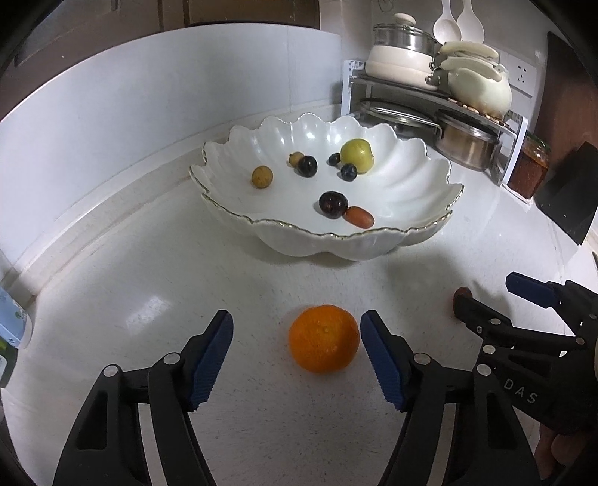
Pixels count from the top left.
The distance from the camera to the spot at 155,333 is 6.1 inches.
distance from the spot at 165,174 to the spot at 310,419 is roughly 13.7 inches
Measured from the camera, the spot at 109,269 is 7.9 inches away.
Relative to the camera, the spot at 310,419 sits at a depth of 4.6 inches.
